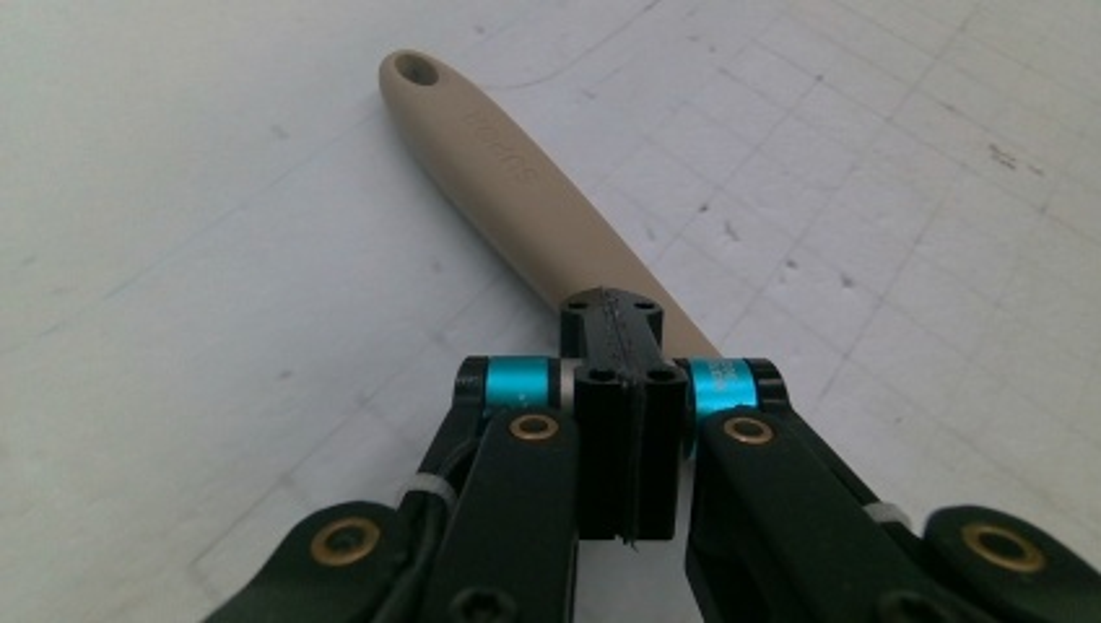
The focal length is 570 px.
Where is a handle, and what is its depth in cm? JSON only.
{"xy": [518, 198], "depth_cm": 10.4}
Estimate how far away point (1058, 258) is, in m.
0.147
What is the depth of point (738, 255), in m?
0.138
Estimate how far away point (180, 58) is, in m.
0.151
